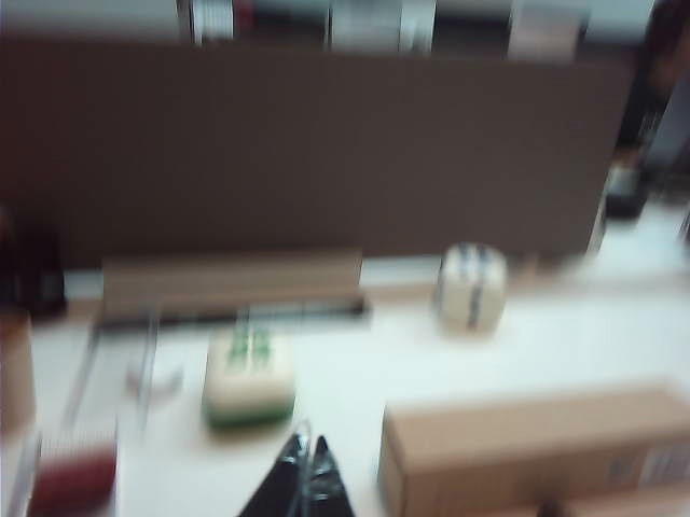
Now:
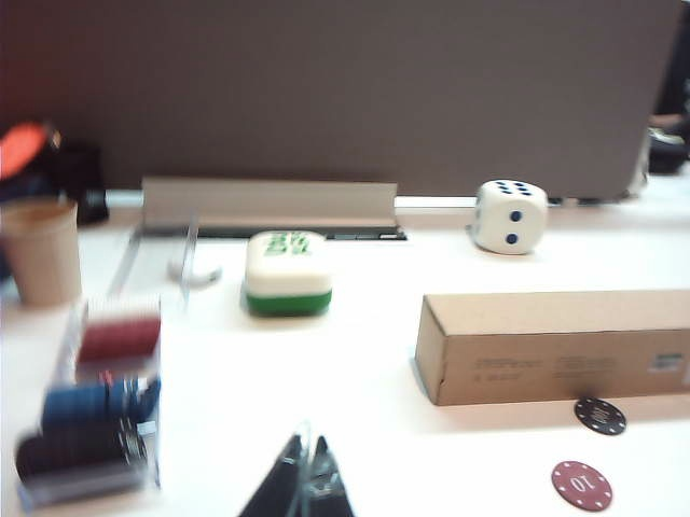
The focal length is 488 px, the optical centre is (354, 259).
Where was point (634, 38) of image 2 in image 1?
[581, 109]
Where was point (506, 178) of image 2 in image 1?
[469, 240]
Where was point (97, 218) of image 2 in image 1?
[54, 308]
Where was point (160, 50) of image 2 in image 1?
[114, 143]
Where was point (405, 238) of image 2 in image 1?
[372, 312]
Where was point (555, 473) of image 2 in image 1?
out of view
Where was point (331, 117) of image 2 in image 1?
[292, 198]
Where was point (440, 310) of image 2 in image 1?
[401, 435]
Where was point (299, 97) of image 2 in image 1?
[258, 180]
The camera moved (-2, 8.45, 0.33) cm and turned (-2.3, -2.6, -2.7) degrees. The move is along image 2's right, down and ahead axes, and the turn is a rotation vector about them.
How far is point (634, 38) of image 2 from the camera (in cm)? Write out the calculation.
Same point in image 1: (581, 109)
Lens distortion: small
With the camera's turn undone = (581, 109) rotated by (2.3, 2.6, 2.7) degrees = (619, 95)
Disparity in y = 95 − 38 = 57 px
Pixels from centre = 95 − 259 = -164 px
Depth = (focal length × move down − pixels from centre × move ahead) / disparity = (488 × 8.45 − (-164) × 0.33) / 57 = (4123.6 − (-54.12)) / 57 = 4177.72 / 57 = 73.3 cm
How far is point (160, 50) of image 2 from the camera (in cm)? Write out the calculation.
Same point in image 1: (114, 143)
Lens distortion: small
With the camera's turn undone = (114, 143) rotated by (2.3, 2.6, 2.7) degrees = (145, 114)
Disparity in y = 114 − 50 = 64 px
Pixels from centre = 114 − 259 = -145 px
Depth = (focal length × move down − pixels from centre × move ahead) / disparity = (488 × 8.45 − (-145) × 0.33) / 64 = (4123.6 − (-47.85)) / 64 = 4171.45 / 64 = 65.2 cm
